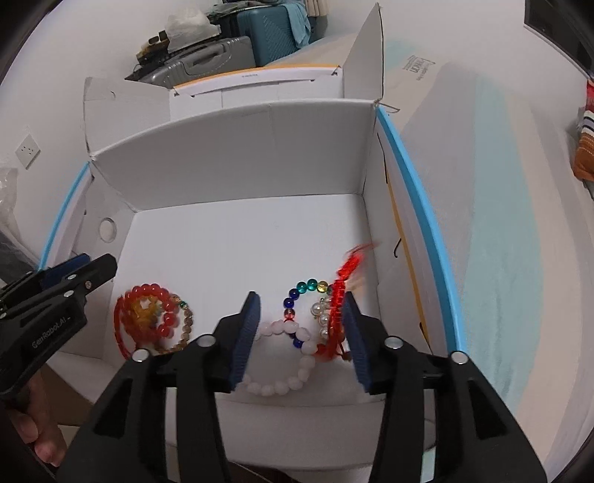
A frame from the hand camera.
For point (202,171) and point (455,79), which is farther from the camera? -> point (455,79)
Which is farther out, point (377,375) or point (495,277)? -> point (495,277)
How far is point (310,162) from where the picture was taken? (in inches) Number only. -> 8.7
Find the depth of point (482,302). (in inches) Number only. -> 7.2
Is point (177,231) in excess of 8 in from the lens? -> yes
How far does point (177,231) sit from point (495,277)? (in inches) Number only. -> 15.3
